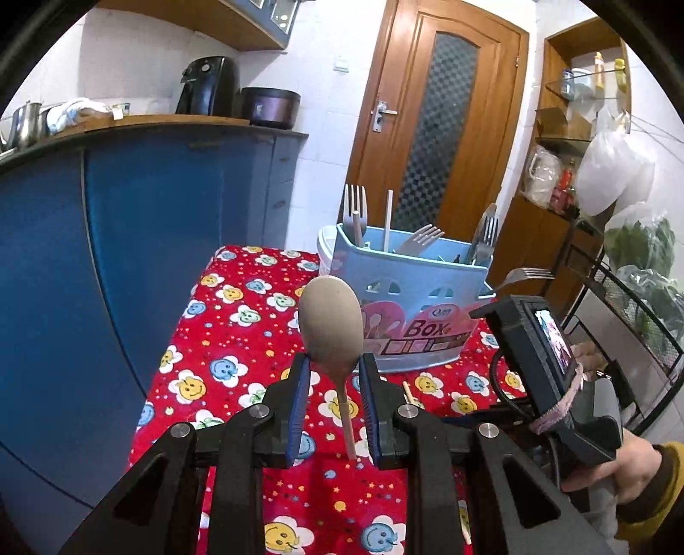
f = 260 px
Between the flowered tablecloth located at (240, 325) and the wooden spoon located at (331, 316), the greater distance from the camera belongs to the flowered tablecloth.
Between the spot at pixel (495, 351) and the spot at pixel (253, 223), the greater distance from the camera belongs to the spot at pixel (253, 223).
Between the spot at pixel (157, 120) and the spot at pixel (228, 375), the greater distance from the camera belongs to the spot at pixel (157, 120).
Between the spot at pixel (313, 500) and the spot at pixel (361, 77), the greater distance from the camera belongs to the spot at pixel (361, 77).
Looking through the camera, the spot at pixel (350, 203) is about 24.5 centimetres away.
distance from the flowered tablecloth located at (240, 325) to the wooden spoon located at (331, 316) is roughly 22.5 centimetres
The actual distance between the spot at pixel (350, 203) and the spot at pixel (495, 351) is close to 31.0 centimetres.
